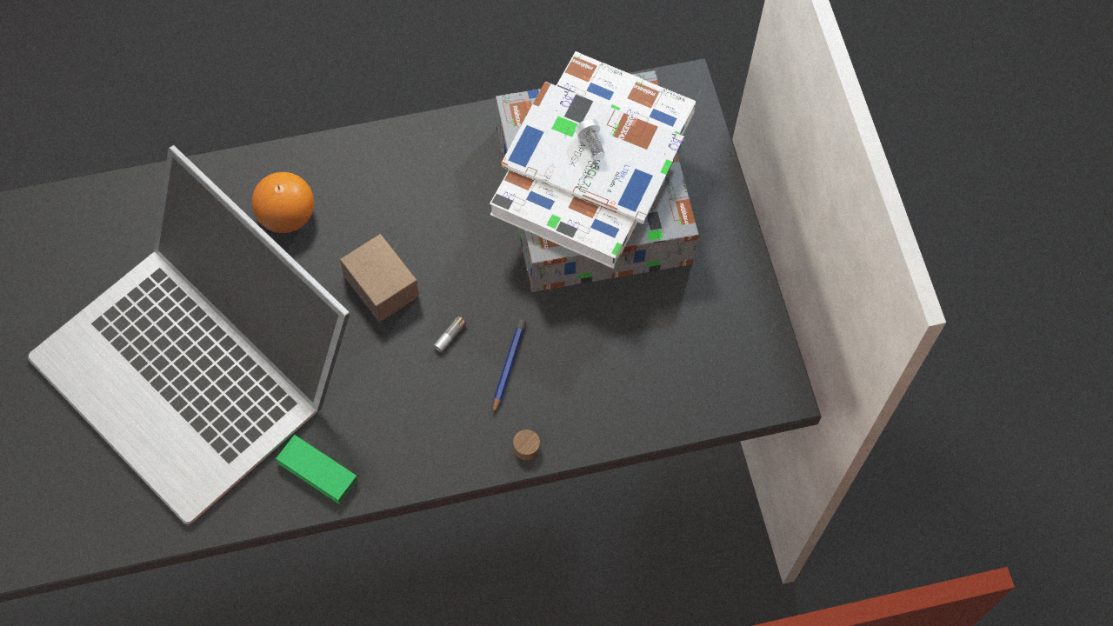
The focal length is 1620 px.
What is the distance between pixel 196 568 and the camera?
2764 mm

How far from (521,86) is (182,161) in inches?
51.98

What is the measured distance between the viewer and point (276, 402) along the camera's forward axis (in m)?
2.000

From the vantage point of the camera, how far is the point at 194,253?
2.017 meters

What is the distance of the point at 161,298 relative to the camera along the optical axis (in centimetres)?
205.5

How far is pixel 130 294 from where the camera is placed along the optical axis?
80.94 inches

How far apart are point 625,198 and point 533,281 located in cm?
16.1

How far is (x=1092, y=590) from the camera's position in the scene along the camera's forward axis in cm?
278.1

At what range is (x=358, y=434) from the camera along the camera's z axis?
6.557 feet

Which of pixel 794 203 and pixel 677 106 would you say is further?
pixel 794 203

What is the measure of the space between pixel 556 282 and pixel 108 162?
53.10 inches

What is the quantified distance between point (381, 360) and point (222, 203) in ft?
0.933

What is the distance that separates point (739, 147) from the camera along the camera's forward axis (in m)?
2.458

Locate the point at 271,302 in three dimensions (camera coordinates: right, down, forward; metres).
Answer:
(-0.342, -0.013, 1.949)

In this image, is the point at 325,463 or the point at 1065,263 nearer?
the point at 325,463

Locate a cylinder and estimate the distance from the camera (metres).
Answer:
[526, 444], 1.976 metres

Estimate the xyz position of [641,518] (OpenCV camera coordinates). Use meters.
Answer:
(0.147, 0.357, 2.817)

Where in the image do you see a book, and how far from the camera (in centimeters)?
(573, 161), 202.3 centimeters

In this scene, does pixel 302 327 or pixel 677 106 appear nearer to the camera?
pixel 302 327
